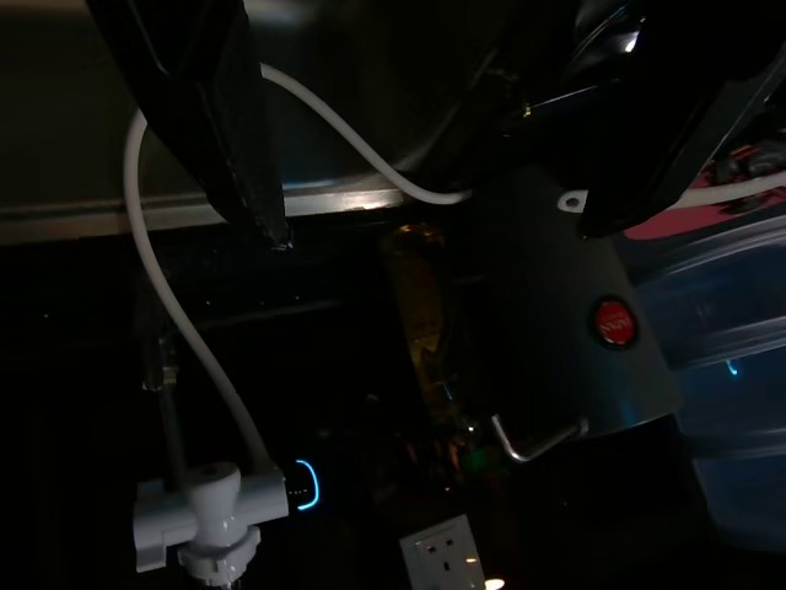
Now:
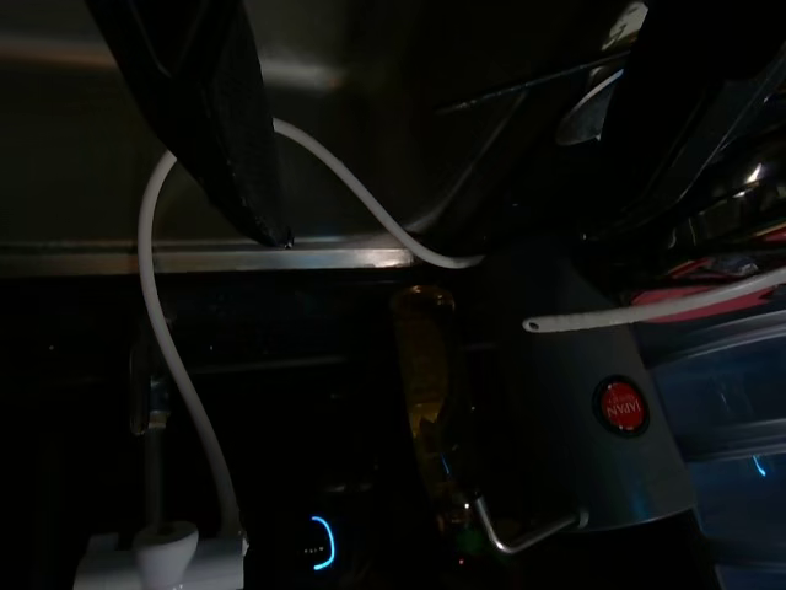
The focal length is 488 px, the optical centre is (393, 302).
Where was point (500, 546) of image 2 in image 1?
[516, 456]
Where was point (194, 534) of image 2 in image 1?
[236, 471]
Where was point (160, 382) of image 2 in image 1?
[165, 340]
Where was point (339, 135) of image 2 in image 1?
[318, 75]
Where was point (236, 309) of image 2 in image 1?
[230, 261]
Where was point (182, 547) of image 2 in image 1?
[228, 484]
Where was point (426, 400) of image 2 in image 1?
[425, 335]
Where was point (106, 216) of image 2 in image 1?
[88, 176]
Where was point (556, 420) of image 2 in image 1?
[553, 342]
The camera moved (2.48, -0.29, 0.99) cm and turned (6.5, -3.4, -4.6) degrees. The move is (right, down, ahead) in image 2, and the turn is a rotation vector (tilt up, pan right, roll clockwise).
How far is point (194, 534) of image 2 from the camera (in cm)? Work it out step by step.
Match in image 1: (236, 471)
Lens distortion: small
With the camera's turn undone = (236, 471) rotated by (-6.5, 3.4, 4.6) degrees = (245, 519)
Parallax in x = 245 − 194 = 51 px
Pixels from centre = 245 − 393 = -148 px
Depth = (focal length × move right − pixels from centre × move ahead) / parallax = (488 × 2.48 − (-148) × 0.99) / 51 = (1210.24 − (-146.52)) / 51 = 1356.76 / 51 = 26.6 cm
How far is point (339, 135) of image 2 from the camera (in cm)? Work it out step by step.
Match in image 1: (318, 75)
Lens distortion: small
With the camera's turn undone = (318, 75) rotated by (-6.5, 3.4, 4.6) degrees = (365, 137)
Parallax in x = 365 − 339 = 26 px
Pixels from centre = 365 − 393 = -28 px
Depth = (focal length × move right − pixels from centre × move ahead) / parallax = (488 × 2.48 − (-28) × 0.99) / 26 = (1210.24 − (-27.72)) / 26 = 1237.96 / 26 = 47.6 cm
